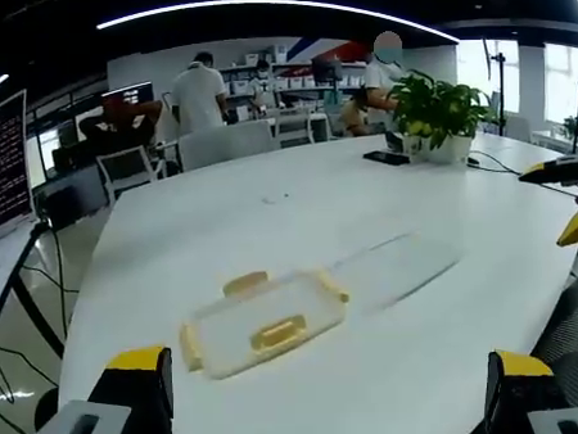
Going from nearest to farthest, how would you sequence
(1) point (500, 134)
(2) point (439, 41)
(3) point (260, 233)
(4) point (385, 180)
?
(3) point (260, 233)
(4) point (385, 180)
(1) point (500, 134)
(2) point (439, 41)

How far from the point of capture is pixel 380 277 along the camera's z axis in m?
0.34

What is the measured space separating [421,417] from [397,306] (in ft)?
0.48

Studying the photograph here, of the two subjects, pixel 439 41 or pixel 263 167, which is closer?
pixel 263 167

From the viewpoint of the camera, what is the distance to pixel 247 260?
427mm

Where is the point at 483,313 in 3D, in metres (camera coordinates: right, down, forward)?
(0.225, 0.115, 0.245)

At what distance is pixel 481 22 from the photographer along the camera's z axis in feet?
11.51

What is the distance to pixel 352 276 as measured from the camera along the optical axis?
1.163ft

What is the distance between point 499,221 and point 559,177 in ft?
0.69

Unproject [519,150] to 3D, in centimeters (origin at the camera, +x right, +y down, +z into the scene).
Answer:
(120.0, -37.8, 102.6)

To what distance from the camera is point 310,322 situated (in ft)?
0.94

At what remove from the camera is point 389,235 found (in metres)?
0.44

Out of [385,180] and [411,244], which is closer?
[411,244]

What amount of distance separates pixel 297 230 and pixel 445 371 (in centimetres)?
35.1

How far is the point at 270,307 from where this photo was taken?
1.056 feet

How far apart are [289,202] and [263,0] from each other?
4839mm

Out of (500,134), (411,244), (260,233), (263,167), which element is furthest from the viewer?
(500,134)

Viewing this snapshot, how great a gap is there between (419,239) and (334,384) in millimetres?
293

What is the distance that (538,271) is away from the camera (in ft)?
0.90

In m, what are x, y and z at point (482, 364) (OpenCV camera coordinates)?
(0.185, 0.146, 0.188)

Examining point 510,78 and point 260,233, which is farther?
point 510,78

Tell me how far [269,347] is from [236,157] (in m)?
1.09

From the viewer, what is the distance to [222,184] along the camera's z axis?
33.15 inches
